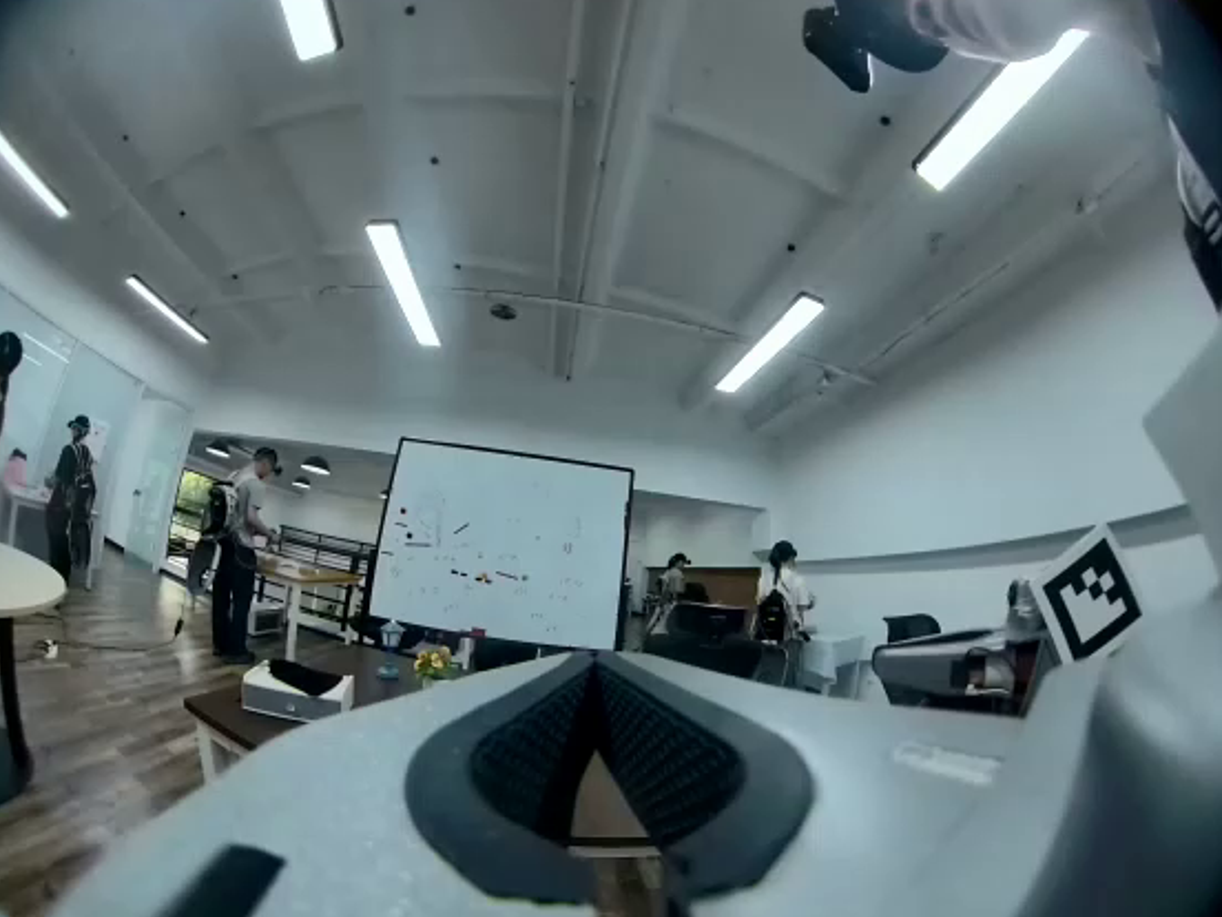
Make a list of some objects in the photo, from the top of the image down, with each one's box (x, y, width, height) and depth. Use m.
whiteboard: [370, 439, 263, 210]; 1.505 m
wooden table: [257, 554, 106, 106]; 2.149 m
black backpack: [755, 589, 35, 56]; 2.031 m
black office chair: [666, 602, 80, 40]; 1.213 m
black office chair: [644, 636, 120, 44]; 1.205 m
black office chair: [472, 638, 66, 33]; 1.844 m

